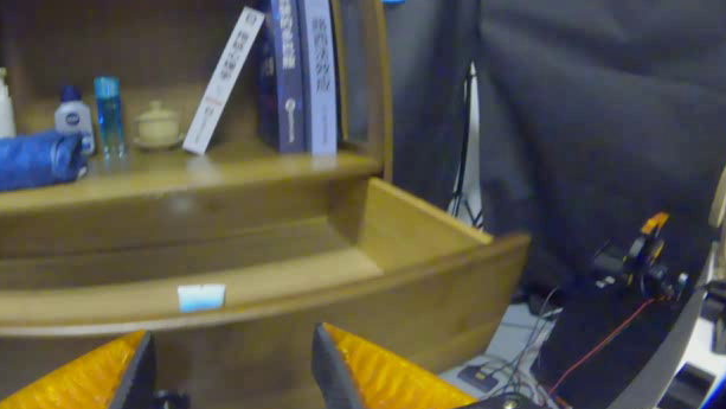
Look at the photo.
Query: How far is the beige lidded cup at column 158, row 126 located from the countertop at column 154, row 184?
Result: approximately 228 millimetres
Query: If I drew a straight line from the white pump bottle at column 0, row 104 to the leaning white book at column 225, row 80, how long would it be?
Result: approximately 368 millimetres
Query: Any idea how far the small white-and-blue bottle at column 74, row 120 is from the spot at pixel column 102, row 74?
Result: approximately 125 millimetres
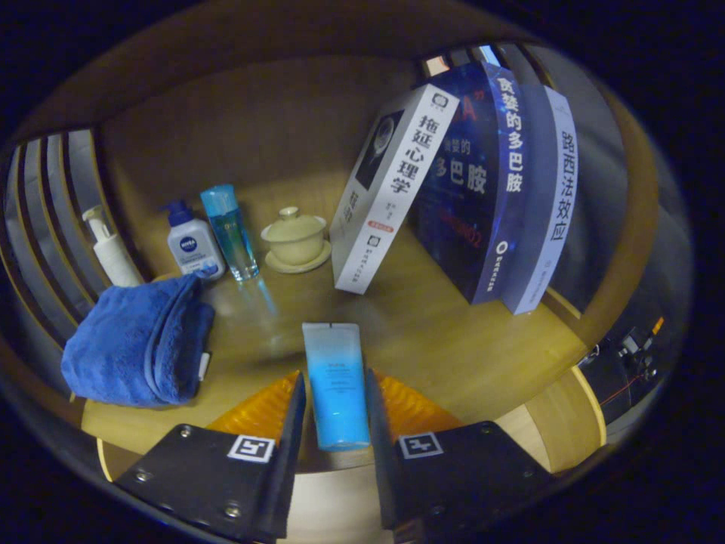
Query: How far is the wooden countertop at column 452, row 341 located from the folded blue towel at column 139, row 343?
Result: approximately 265 millimetres
Query: If I drew a straight line from the blue tube at column 335, row 385 to the lidded cup at column 295, row 238, how long would it be?
Result: approximately 191 millimetres
Query: Any idea how far the spot at pixel column 482, row 224 is from the spot at pixel column 202, row 408?
Result: approximately 297 millimetres
